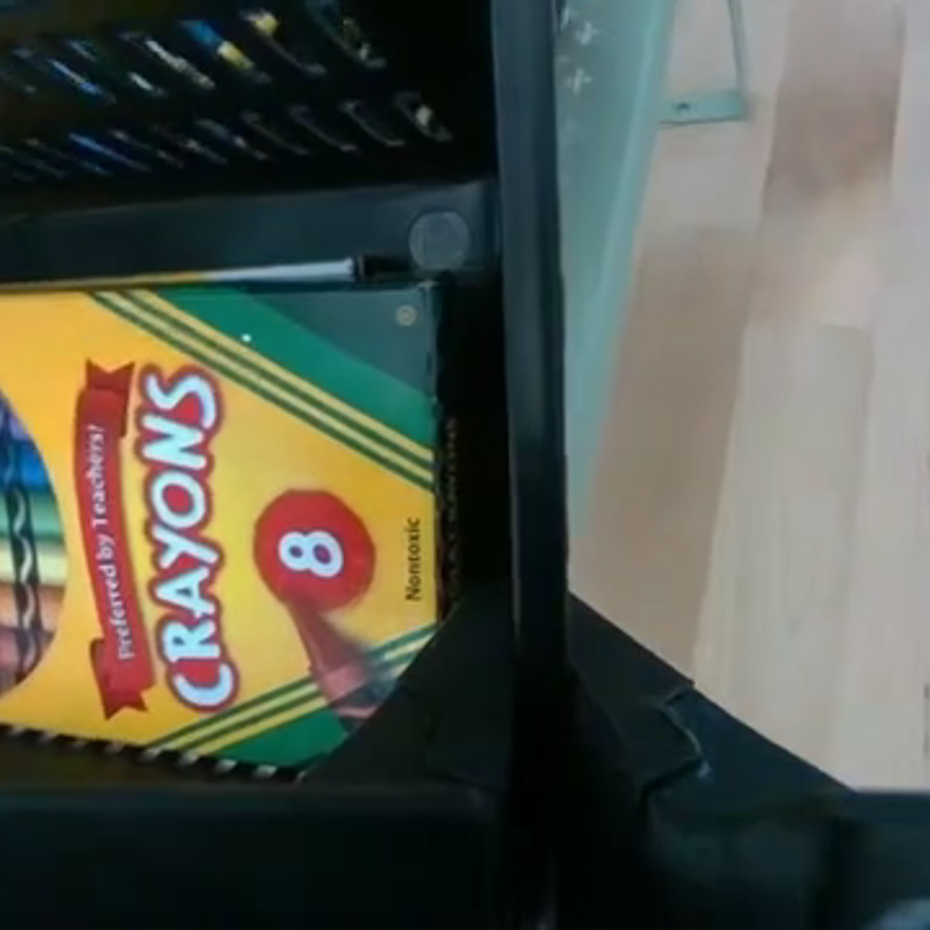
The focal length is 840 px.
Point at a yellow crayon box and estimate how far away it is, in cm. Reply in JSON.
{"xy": [153, 448], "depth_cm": 15.5}
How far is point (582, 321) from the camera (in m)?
0.19
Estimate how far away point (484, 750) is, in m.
0.06
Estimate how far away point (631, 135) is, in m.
0.20
